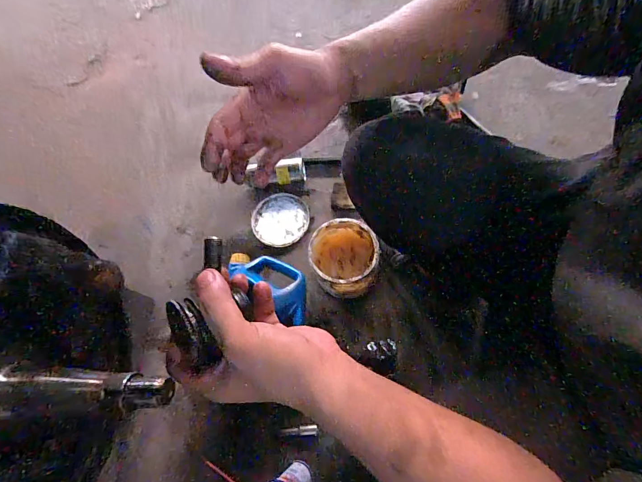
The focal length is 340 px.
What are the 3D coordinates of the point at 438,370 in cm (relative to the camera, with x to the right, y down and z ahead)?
(25.1, 27.8, 69.9)

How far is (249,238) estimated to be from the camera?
924 millimetres

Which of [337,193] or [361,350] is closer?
[361,350]

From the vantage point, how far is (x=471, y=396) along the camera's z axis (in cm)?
63.8

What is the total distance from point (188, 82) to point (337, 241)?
1.03 m

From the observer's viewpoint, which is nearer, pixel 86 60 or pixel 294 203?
pixel 294 203

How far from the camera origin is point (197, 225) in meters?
0.96

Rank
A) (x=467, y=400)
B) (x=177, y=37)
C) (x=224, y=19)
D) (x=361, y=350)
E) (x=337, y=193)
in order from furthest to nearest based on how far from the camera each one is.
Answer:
(x=224, y=19), (x=177, y=37), (x=337, y=193), (x=361, y=350), (x=467, y=400)

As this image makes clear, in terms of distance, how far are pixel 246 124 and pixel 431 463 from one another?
0.32 meters

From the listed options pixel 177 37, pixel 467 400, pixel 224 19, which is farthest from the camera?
pixel 224 19

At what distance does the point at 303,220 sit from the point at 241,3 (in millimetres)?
1202

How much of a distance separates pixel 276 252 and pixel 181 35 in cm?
112.6

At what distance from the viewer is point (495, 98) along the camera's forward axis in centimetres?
93.9

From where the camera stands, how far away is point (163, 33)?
4.636ft

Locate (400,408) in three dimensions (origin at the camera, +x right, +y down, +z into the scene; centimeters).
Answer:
(5.9, 12.4, 24.2)

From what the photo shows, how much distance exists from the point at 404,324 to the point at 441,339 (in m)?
0.09

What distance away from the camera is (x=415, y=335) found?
75.6 centimetres

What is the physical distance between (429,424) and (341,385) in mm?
74

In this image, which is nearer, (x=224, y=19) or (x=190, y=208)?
(x=190, y=208)

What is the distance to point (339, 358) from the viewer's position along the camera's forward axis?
25.2 cm

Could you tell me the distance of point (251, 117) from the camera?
336 millimetres

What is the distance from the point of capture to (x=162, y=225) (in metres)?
0.93

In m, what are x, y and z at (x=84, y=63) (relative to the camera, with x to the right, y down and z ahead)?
(-0.832, -0.624, 1.300)
